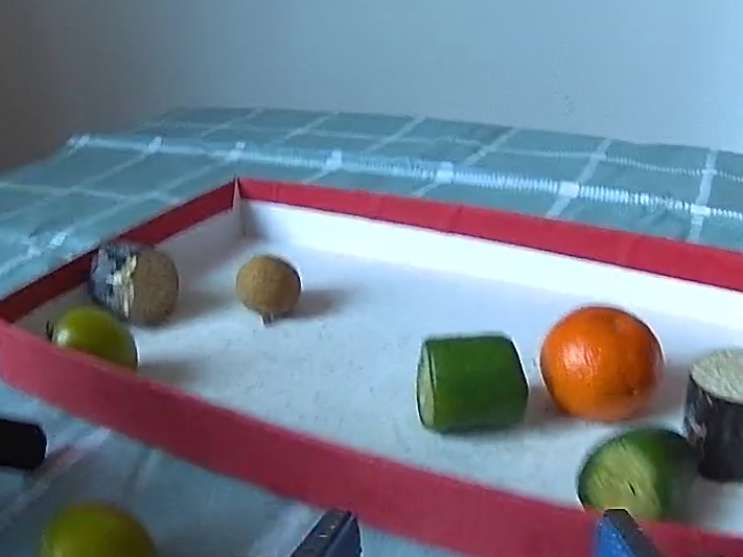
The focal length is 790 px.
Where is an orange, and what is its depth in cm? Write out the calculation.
Position in the image: (599, 357)
Edges: (540, 351), (659, 375)
Size in the image = √((659 - 540)² + (375 - 351)²) = 121 px
Real size ≈ 4.3 cm
Depth = focal length × real size / size in the image = 790 × 4.3 / 121 = 28.1 cm
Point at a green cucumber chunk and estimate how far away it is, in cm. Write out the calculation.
Position in the image: (471, 381)
Edges: (416, 386), (526, 380)
Size in the image = √((526 - 416)² + (386 - 380)²) = 110 px
Real size ≈ 3.7 cm
Depth = focal length × real size / size in the image = 790 × 3.7 / 110 = 26.6 cm
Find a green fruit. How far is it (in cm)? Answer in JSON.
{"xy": [88, 537], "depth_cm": 18.0}
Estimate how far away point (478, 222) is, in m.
0.382
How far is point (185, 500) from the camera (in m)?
0.239
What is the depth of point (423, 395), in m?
0.270
